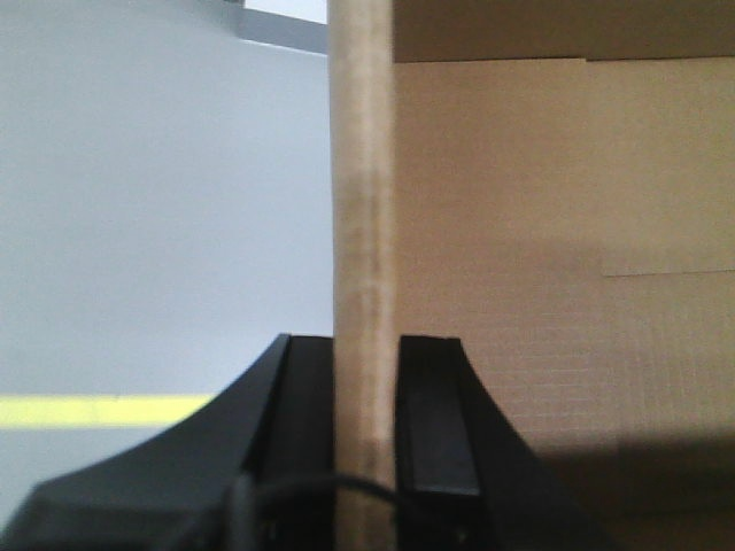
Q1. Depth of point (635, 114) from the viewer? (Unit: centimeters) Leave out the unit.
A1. 32.8

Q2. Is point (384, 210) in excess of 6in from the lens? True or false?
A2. False.

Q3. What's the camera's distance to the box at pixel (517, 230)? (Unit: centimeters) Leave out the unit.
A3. 30.9

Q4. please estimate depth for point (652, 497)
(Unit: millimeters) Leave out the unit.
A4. 299

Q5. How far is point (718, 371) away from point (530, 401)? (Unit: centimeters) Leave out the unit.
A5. 11.0

